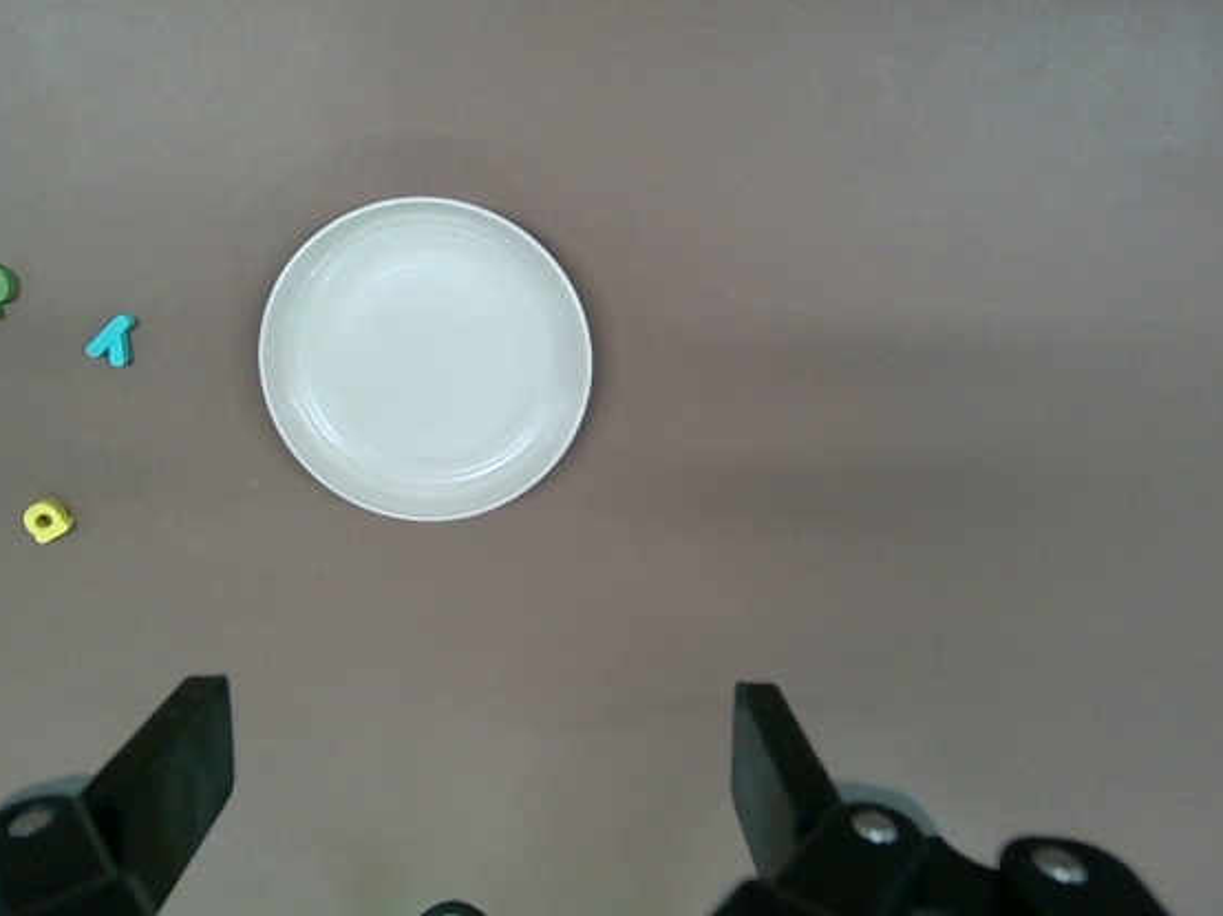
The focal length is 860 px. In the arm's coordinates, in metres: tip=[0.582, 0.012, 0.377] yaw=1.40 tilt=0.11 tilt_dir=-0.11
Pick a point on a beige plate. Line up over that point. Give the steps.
Beige plate: pixel (429, 358)
Spot straight below the gripper: (518, 349)
Offset right in the image ≈ -0.055 m
Offset up in the image ≈ -0.005 m
Image right, in the arm's axes = (cos(yaw), sin(yaw)) = (cos(1.40), sin(1.40)) = (0.170, 0.985)
Image up, in the arm's axes = (-sin(yaw), cos(yaw)) = (-0.985, 0.170)
Move = offset right * image right + offset up * image up = -0.055 * (0.170, 0.985) + (-0.005) * (-0.985, 0.170) = (-0.004, -0.055) m
Target = tip + move = (0.582, 0.012) + (-0.004, -0.055) = (0.578, -0.043) m
Length of the move = sqrt((-0.004)^2 + (-0.055)^2) = 0.055 m
Lined up already (within 0.02 m)? 0.055 >= 0.02, so no
